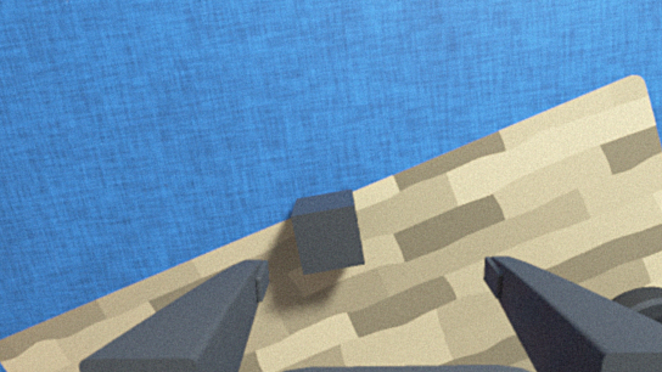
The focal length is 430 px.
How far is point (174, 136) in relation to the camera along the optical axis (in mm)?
303

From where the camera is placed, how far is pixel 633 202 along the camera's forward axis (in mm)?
310

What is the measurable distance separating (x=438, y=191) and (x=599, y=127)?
12.1cm

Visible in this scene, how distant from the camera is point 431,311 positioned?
1.095ft

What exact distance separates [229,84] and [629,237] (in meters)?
0.315

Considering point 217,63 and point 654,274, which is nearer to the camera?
point 217,63

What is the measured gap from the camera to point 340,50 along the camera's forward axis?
0.287 meters

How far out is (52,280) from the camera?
0.331 m

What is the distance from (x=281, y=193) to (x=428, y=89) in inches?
5.03

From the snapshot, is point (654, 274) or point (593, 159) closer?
point (593, 159)

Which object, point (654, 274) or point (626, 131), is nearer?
point (626, 131)

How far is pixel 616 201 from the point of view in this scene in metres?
0.310

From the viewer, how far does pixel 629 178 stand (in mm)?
306

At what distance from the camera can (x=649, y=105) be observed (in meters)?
0.293

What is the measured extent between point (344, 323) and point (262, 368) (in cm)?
7.8

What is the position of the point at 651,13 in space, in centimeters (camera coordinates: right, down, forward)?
(21.4, -11.5, 27.8)

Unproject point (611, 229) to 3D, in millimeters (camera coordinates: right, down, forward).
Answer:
(210, 32, 315)

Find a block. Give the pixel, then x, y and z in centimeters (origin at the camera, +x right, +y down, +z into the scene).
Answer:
(327,232), at (-0.2, 3.0, 27.5)
